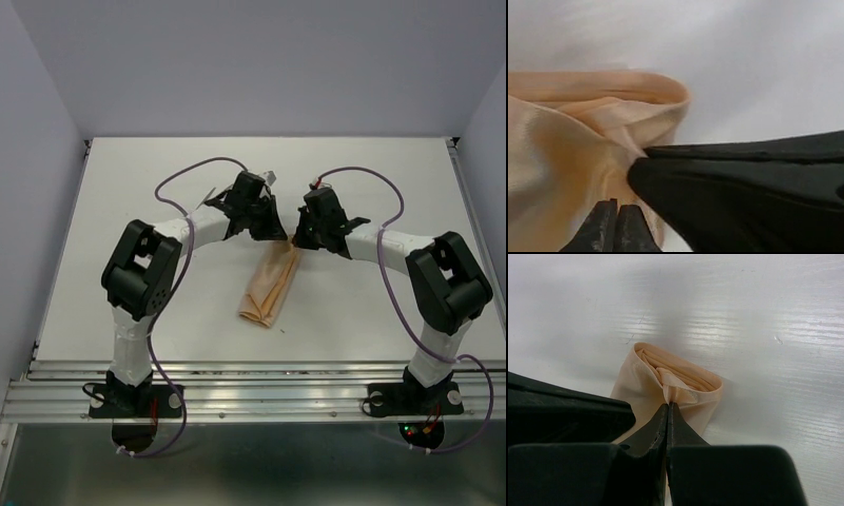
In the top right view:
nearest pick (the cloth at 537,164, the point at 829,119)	cloth at 537,164
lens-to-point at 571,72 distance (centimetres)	18.1
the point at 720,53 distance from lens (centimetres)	23.3
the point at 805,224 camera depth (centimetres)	12.9
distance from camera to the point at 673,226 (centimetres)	16.3
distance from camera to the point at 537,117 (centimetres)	16.0
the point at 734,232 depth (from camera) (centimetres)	14.8
